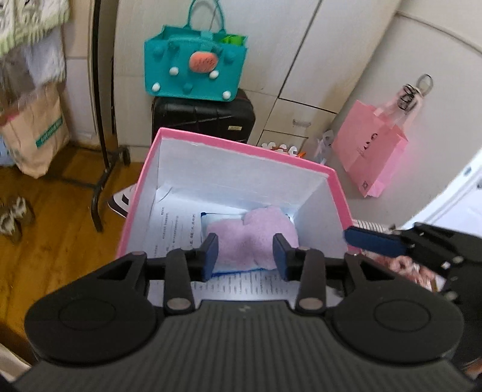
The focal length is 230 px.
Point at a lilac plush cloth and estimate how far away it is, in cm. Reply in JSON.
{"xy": [246, 240], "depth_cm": 23.1}
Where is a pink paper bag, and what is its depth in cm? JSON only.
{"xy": [370, 142], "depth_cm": 73.4}
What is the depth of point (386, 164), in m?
0.644
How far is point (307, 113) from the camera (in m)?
1.019
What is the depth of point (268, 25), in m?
0.661
